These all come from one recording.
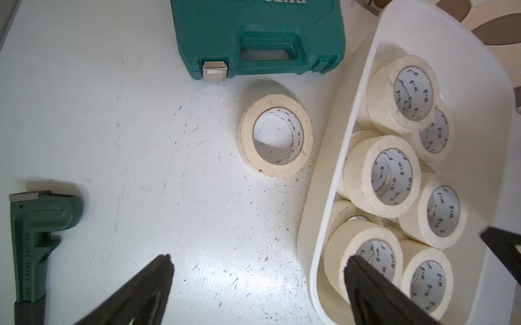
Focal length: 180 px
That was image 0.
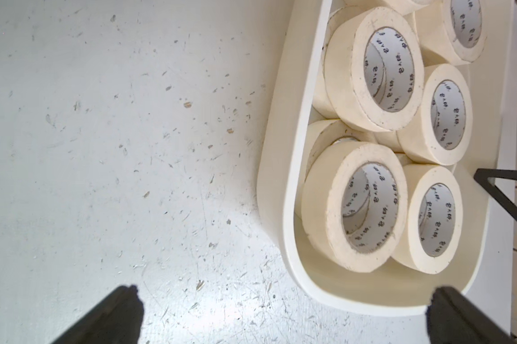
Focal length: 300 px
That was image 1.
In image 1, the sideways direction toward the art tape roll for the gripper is right.
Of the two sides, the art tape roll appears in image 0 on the right.
